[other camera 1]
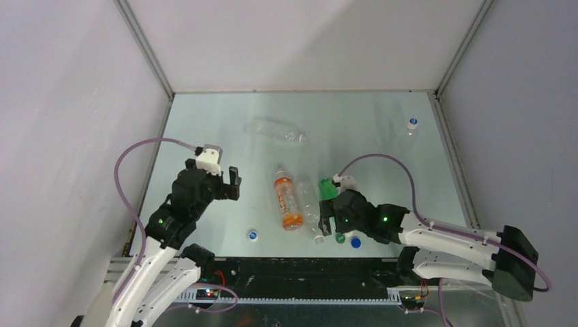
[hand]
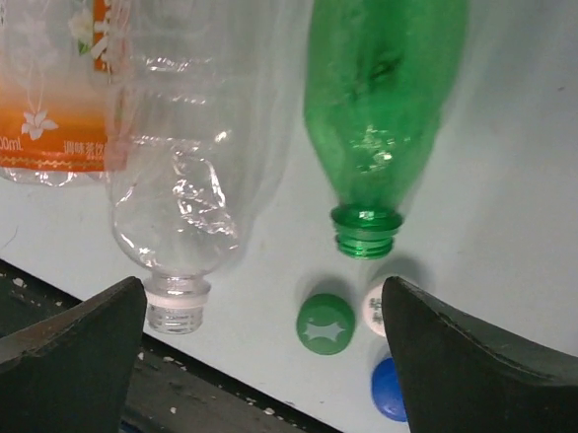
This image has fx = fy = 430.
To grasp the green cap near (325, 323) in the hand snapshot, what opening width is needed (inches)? Around 1.1 inches.
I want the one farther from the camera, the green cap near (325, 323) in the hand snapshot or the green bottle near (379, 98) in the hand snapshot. The green cap.
